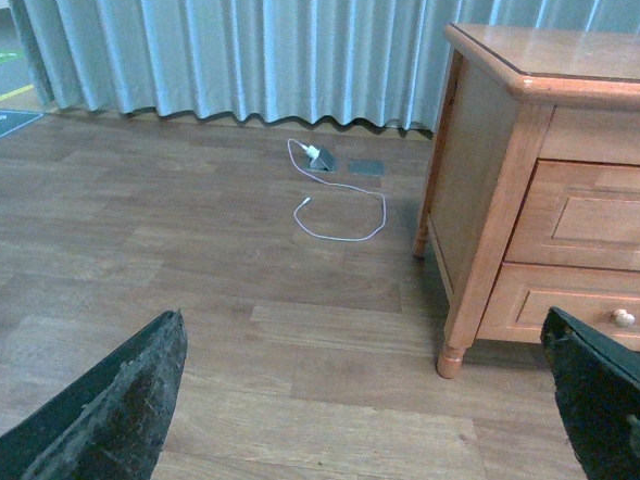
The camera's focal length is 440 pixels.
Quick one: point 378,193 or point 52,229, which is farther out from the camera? point 378,193
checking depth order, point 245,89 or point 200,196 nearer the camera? point 200,196
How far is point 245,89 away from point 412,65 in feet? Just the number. 2.1
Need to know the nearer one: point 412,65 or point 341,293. point 341,293
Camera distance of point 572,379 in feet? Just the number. 0.3
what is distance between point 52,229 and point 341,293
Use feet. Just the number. 2.5
